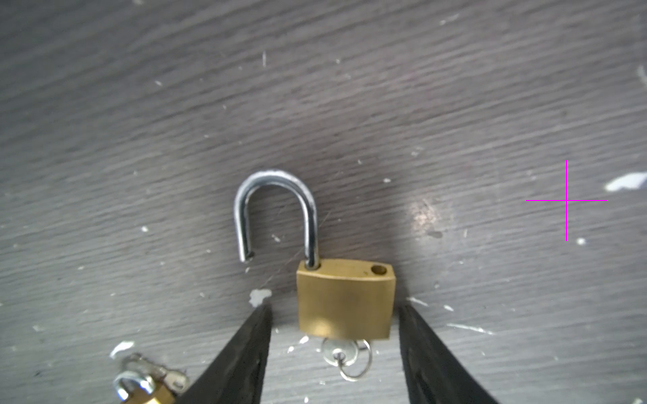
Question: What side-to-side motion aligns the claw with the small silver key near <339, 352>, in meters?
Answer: Right 0.004m.

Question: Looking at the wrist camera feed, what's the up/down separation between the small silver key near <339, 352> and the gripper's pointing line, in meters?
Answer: Down 0.017m.

